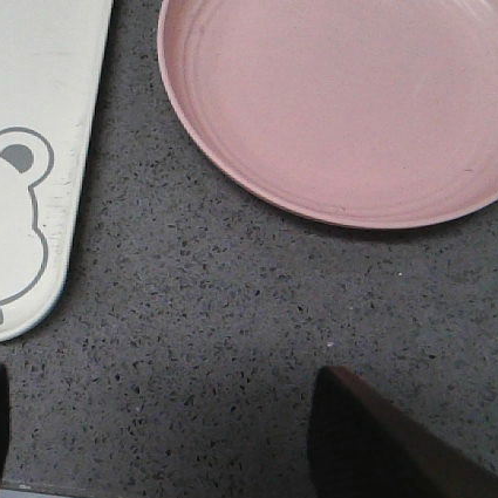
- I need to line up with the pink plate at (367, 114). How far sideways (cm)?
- 10.7 centimeters to the right
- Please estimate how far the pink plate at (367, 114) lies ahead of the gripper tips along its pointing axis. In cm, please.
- ~20.8 centimeters
